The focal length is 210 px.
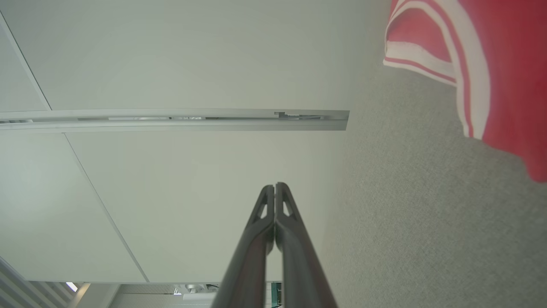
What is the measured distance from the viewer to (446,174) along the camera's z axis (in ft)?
0.565

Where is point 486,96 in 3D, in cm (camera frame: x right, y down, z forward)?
(11.9, -4.2, 11.4)

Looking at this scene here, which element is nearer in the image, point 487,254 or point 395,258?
point 487,254

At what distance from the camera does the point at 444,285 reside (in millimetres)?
174

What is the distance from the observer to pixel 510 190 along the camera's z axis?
0.126m

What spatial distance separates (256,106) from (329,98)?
0.235 m

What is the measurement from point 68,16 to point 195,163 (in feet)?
1.783

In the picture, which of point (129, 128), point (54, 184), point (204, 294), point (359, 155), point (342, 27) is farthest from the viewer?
point (204, 294)

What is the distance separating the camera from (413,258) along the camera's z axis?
210 millimetres

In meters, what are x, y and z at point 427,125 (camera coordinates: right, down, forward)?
(0.142, -0.042, 0.193)

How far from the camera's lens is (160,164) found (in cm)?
78.8

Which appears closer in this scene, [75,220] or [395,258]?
[395,258]

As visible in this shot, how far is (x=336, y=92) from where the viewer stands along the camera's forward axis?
0.660 meters

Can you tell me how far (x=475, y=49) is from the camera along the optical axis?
0.111 metres

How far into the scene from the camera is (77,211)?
898 millimetres

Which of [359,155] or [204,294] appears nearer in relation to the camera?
[359,155]

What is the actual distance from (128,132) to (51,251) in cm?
92.6

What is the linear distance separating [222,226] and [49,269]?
3.601 feet

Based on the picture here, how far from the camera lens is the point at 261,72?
63.3 centimetres

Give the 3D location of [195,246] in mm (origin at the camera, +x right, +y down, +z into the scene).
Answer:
(-387, 372, 1043)

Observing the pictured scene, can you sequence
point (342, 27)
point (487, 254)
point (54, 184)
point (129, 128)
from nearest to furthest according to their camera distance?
point (487, 254), point (342, 27), point (129, 128), point (54, 184)

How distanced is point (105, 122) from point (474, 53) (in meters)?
0.900

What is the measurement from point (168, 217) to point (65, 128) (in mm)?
492
